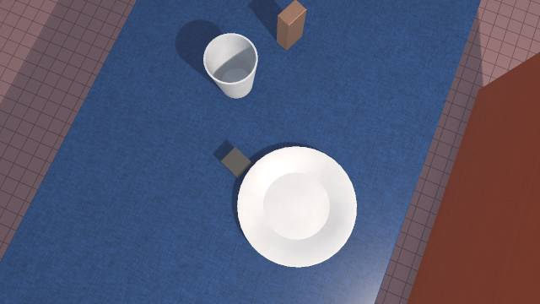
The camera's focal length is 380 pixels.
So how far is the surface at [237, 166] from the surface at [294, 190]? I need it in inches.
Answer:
~4.3 inches.
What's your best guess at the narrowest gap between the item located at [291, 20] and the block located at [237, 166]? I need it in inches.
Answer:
~8.3 inches.
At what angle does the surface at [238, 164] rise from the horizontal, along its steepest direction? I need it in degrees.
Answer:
~1 degree.
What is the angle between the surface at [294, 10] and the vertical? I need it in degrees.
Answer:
~90 degrees.
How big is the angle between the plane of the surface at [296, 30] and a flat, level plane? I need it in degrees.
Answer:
~90 degrees.
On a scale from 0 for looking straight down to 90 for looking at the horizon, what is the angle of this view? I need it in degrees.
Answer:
~10 degrees.
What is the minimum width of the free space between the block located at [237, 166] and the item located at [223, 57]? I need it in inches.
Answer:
~3.7 inches.
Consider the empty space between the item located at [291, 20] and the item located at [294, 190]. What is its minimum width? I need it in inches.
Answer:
~7.5 inches.
